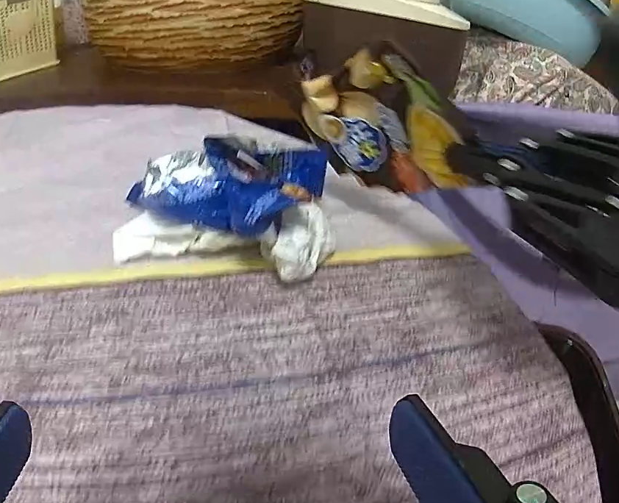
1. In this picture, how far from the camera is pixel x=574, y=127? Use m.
0.49 meters
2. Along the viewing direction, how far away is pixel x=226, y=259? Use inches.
11 inches
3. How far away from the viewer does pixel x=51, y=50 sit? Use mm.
665 millimeters
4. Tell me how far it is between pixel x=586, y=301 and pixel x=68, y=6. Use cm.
108 centimeters
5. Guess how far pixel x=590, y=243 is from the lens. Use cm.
15 centimeters
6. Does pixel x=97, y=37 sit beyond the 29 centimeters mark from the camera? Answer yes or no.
yes
